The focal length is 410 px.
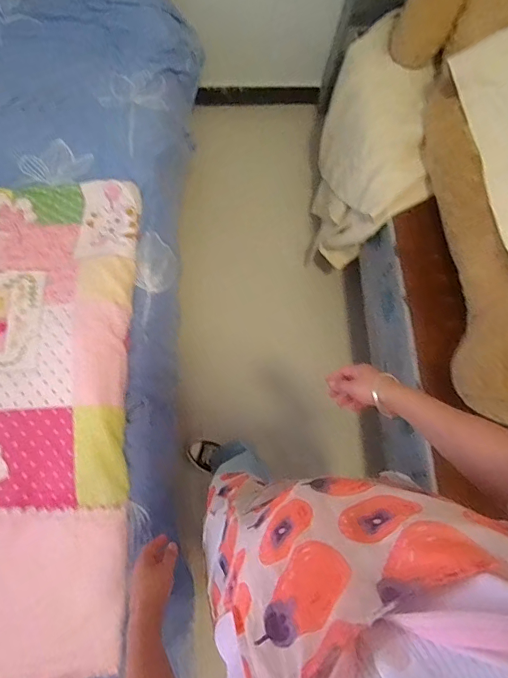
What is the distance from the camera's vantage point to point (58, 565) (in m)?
0.768

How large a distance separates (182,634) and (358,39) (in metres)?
1.672

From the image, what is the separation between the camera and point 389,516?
330 millimetres

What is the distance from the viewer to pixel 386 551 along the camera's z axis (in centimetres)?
28.2

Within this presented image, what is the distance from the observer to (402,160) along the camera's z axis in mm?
1125

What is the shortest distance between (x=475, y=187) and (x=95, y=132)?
96.4 cm

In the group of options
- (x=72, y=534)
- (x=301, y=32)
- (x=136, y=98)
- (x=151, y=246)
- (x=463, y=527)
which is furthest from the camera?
(x=301, y=32)

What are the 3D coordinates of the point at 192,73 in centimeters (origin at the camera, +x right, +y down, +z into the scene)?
(-20.4, -88.0, 128.8)

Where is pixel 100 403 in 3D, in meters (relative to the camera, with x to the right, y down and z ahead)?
(-0.313, 0.128, 0.818)

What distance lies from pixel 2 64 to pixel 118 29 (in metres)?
0.355

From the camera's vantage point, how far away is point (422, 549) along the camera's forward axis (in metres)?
0.267

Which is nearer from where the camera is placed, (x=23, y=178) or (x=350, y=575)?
(x=350, y=575)

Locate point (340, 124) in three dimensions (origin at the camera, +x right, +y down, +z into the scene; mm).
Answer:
(271, -687, 1289)

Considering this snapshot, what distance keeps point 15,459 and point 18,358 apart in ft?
0.677

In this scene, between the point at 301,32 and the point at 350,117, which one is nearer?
the point at 350,117

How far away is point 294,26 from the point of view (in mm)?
1480

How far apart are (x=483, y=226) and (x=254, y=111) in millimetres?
1099

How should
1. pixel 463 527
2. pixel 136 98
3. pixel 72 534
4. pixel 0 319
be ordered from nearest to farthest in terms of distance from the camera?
pixel 463 527 < pixel 72 534 < pixel 0 319 < pixel 136 98

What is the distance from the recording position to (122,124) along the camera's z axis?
106.0 cm

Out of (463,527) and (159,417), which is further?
(159,417)

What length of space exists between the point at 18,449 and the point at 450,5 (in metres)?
1.488

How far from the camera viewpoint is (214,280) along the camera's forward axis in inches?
68.08

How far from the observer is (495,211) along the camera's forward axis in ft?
3.033
